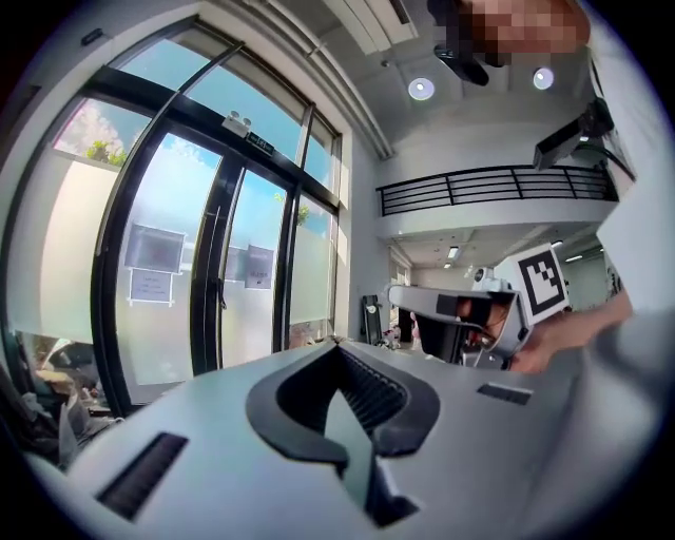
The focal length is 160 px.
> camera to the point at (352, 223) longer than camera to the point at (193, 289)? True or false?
True
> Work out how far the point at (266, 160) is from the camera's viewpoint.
About 1.58 meters.
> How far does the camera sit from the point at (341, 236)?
Its depth is about 2.92 meters.
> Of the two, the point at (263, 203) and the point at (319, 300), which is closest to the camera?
The point at (263, 203) is closest.
